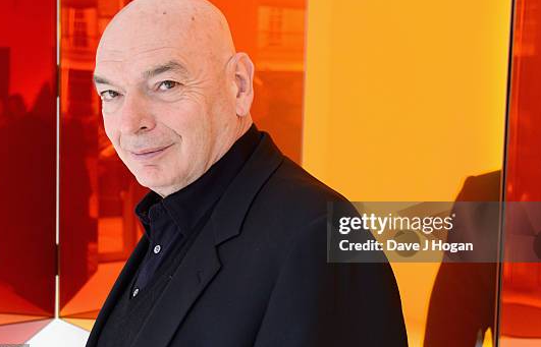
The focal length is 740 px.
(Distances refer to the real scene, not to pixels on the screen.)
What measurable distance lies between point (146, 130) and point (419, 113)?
4.25ft

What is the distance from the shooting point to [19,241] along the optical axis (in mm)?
2691

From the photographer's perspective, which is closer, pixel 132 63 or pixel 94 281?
pixel 132 63

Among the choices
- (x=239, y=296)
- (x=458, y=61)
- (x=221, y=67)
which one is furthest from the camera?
(x=458, y=61)

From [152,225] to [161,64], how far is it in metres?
0.29

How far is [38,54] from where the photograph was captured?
2.65 meters

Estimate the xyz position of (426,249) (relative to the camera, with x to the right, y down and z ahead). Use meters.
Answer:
(0.50, 0.24, 2.36)

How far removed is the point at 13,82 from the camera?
264 cm

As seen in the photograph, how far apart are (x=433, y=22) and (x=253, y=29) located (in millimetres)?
572

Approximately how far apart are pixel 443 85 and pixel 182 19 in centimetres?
130

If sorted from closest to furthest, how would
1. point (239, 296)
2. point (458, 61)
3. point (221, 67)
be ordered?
point (239, 296), point (221, 67), point (458, 61)

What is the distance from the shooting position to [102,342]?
1323 mm

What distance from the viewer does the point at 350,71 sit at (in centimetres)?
235

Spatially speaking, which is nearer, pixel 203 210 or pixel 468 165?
pixel 203 210

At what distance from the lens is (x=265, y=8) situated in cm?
236

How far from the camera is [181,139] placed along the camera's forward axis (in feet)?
4.15

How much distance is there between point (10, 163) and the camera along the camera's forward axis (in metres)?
2.65

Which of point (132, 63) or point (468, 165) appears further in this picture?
point (468, 165)

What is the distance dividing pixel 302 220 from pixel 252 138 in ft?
0.80

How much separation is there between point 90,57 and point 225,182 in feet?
5.04

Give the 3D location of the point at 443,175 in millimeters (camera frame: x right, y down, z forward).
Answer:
(555, 6, 2369)

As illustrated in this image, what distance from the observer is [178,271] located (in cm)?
114

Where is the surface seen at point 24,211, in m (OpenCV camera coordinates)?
(-0.89, 0.14, 2.68)
